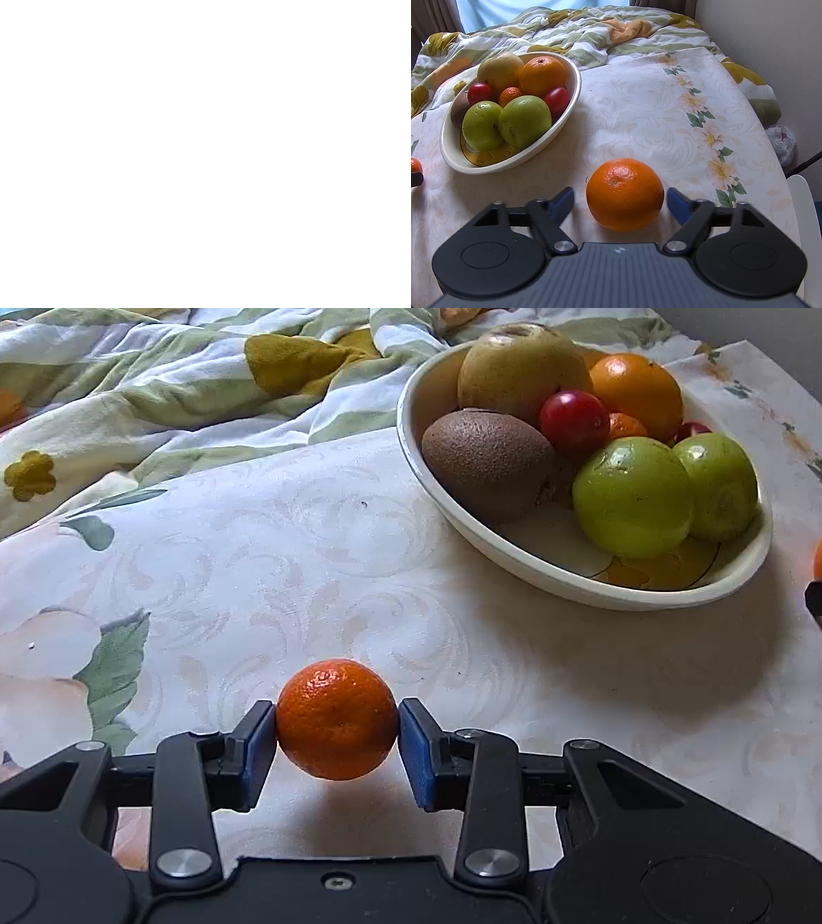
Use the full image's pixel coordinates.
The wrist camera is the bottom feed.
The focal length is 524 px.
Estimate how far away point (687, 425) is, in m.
0.23
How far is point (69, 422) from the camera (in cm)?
54.9
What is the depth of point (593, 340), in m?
0.68
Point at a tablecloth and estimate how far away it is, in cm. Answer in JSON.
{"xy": [269, 553], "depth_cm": 23.3}
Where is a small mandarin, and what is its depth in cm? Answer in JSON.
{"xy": [336, 719], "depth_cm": 13.3}
